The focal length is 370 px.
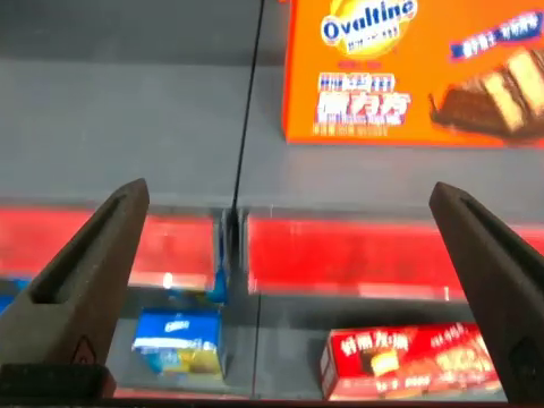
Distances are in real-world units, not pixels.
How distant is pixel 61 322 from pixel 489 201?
0.688ft

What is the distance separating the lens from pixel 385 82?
0.647 ft

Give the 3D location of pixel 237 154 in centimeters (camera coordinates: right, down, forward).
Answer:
(-2.1, -3.0, 22.5)

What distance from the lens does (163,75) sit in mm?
274

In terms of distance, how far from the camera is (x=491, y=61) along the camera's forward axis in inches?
7.43

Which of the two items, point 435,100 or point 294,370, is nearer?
point 435,100

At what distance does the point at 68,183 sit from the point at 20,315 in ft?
0.517

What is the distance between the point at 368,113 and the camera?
0.213 metres

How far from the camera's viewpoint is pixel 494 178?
8.45 inches

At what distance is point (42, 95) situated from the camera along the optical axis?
25.8 cm

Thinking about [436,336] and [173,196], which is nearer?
[173,196]

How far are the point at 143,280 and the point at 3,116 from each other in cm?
14.9

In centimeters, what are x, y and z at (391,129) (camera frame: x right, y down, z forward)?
(7.2, -4.5, 22.2)

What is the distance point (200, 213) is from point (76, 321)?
128mm

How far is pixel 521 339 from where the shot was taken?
0.264ft

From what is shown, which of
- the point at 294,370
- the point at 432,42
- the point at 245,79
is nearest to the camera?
the point at 432,42

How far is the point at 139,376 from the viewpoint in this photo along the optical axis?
0.524m
